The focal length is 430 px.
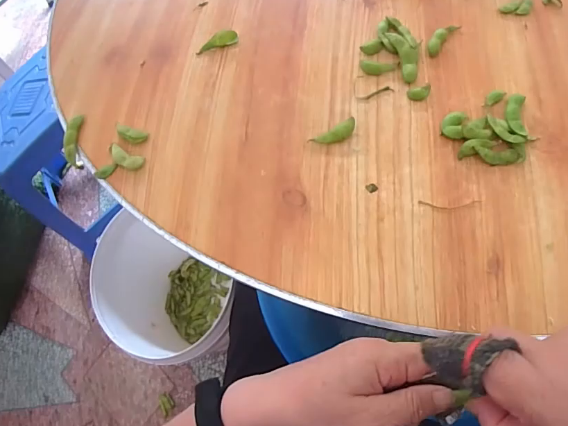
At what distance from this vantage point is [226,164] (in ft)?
1.143

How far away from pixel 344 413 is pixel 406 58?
0.291m

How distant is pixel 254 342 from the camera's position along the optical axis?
0.545 m

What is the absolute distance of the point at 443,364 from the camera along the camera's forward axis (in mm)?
193

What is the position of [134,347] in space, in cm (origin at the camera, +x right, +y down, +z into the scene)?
(-29.4, 23.3, 74.6)

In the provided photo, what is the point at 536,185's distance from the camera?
30.8cm

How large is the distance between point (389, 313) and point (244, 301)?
299 mm

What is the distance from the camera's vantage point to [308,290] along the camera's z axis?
307 millimetres

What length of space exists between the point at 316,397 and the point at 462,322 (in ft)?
0.440

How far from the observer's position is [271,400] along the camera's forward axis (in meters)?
0.224

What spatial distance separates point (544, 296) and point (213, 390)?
25.5 cm

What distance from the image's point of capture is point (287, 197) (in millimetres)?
332

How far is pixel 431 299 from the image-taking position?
291 millimetres

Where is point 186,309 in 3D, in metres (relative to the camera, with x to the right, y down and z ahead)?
(-0.257, 0.235, 1.062)

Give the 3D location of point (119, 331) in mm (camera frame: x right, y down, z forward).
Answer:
(-327, 205, 753)

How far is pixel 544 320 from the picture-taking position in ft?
0.897
